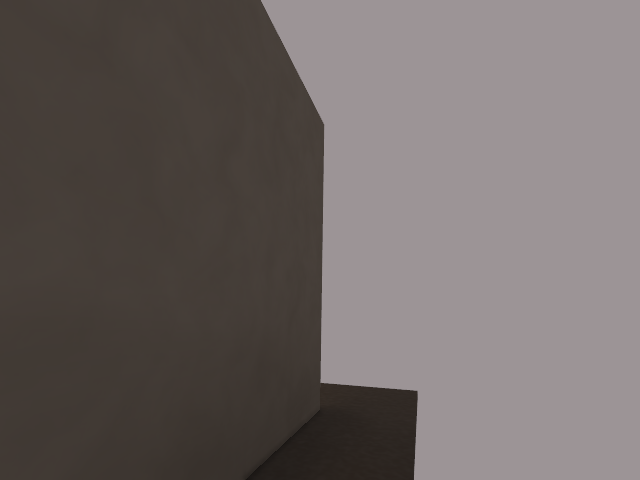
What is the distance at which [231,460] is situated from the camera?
4.627ft

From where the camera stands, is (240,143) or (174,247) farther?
(240,143)

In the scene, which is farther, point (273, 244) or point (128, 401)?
point (273, 244)

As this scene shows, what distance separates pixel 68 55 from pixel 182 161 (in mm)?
443

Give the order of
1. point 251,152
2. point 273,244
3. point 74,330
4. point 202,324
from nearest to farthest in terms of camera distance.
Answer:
point 74,330 → point 202,324 → point 251,152 → point 273,244

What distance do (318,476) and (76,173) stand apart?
1.620 meters

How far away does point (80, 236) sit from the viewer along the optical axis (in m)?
0.828

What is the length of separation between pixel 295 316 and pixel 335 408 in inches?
40.34

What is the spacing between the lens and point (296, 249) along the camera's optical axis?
2.293m

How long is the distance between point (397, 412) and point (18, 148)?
2.773 metres

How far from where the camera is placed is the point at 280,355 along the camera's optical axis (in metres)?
1.947

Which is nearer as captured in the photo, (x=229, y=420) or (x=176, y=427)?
(x=176, y=427)

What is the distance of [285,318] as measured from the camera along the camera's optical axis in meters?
2.047

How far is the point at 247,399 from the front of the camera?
1562 millimetres

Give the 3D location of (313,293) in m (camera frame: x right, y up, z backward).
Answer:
(-0.053, -0.434, -2.607)

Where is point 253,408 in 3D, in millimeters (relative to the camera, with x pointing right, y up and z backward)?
(-334, -846, -1612)

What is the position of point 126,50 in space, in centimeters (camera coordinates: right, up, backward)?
(-59.8, 58.6, -99.3)

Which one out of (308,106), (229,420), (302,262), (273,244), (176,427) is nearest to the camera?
(176,427)

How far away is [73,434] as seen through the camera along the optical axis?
2.583ft

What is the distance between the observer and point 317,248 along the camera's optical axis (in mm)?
2773

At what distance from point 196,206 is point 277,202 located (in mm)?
786

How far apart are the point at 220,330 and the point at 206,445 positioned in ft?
1.422

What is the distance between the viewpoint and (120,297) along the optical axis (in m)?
0.929
